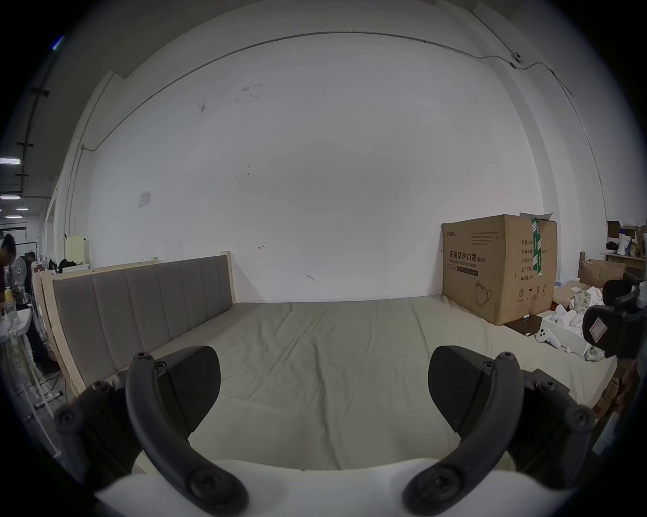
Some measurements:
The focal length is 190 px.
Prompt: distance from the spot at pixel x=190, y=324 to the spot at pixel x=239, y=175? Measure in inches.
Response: 41.6

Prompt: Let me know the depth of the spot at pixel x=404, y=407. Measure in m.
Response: 0.330

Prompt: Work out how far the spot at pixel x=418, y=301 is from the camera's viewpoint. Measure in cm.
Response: 108.9

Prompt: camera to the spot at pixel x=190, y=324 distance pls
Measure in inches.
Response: 31.3

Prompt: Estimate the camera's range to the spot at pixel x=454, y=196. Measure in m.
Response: 1.125

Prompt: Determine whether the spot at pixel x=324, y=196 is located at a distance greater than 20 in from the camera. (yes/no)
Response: Yes

